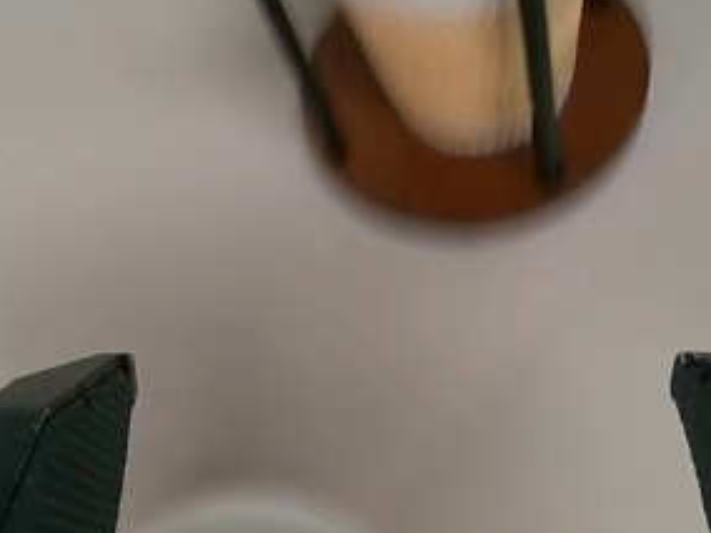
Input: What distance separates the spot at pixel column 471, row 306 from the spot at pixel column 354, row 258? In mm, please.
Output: About 39 millimeters apart.
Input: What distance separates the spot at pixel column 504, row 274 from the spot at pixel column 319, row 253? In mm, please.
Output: About 56 millimeters apart.
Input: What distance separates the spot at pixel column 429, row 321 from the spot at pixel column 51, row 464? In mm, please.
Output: About 213 millimeters apart.
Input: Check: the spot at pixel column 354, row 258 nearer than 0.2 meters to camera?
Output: No
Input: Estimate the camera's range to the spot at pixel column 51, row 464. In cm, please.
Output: Somewhere near 7.4 centimeters.
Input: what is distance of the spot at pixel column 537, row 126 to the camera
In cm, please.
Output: The spot at pixel column 537, row 126 sits about 26.1 centimeters away.
